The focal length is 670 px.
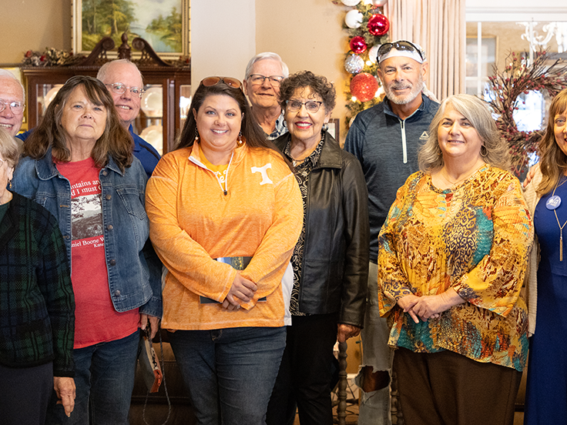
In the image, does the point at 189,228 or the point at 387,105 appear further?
the point at 387,105

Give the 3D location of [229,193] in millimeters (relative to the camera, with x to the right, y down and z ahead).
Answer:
(-178, -64, 2259)

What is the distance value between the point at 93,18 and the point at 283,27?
3.78 meters

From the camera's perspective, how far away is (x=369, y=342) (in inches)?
111

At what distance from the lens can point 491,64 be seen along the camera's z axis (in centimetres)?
576

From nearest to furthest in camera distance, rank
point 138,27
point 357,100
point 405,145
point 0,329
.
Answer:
point 0,329
point 405,145
point 357,100
point 138,27

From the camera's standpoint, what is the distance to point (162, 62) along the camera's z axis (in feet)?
25.6

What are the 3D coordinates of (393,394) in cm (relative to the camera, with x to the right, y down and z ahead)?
(51, 85, 312)

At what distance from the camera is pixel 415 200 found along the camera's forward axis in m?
2.33

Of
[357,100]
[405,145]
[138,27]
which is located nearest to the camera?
[405,145]

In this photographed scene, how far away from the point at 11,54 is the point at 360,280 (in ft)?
24.0

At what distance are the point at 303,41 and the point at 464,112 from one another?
3358mm

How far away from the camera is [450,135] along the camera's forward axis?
2261mm

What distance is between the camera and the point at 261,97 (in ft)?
10.0

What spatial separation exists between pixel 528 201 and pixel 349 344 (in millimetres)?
1898

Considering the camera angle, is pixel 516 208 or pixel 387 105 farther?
pixel 387 105

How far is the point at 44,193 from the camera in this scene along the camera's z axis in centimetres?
221

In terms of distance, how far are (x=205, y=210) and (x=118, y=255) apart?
32cm

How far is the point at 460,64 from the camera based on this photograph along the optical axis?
17.6 ft

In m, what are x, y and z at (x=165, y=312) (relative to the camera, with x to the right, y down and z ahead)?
(-0.39, 0.33, 2.28)

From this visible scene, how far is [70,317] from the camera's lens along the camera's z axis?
210 centimetres

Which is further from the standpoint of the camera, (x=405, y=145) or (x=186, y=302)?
(x=405, y=145)

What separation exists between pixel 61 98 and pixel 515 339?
1717mm
